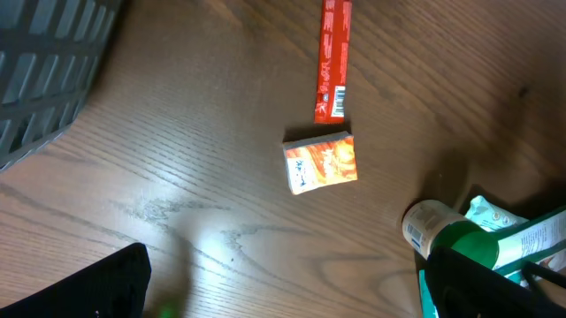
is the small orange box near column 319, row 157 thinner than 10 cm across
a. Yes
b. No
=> a.
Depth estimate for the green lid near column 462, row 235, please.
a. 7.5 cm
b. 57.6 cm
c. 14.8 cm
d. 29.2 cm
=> d.
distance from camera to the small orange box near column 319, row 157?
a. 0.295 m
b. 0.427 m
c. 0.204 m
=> a.
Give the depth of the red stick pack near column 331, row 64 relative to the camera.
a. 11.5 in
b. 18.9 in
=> a.
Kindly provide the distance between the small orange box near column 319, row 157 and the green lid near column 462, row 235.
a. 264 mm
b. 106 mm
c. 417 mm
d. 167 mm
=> d.
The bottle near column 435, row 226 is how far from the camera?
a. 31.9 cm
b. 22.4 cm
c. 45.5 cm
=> a.
